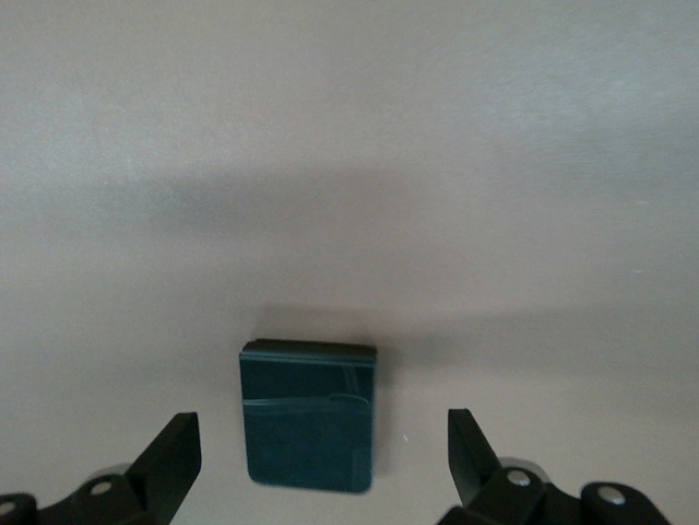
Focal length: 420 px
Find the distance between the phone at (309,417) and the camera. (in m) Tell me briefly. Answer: Roughly 0.224 m from the viewpoint.
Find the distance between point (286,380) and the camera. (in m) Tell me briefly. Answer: Roughly 0.219 m from the viewpoint.
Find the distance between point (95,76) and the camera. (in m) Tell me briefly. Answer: Roughly 0.205 m from the viewpoint.
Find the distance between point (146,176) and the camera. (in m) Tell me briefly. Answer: Roughly 0.215 m from the viewpoint.
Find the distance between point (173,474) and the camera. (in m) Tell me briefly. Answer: Roughly 0.126 m from the viewpoint.
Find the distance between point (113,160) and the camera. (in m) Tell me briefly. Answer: Roughly 0.215 m from the viewpoint.
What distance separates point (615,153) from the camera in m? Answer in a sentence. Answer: Point (615,153) sits about 0.188 m away.
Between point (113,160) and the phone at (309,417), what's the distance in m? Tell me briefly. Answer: Best guess: 0.168 m.
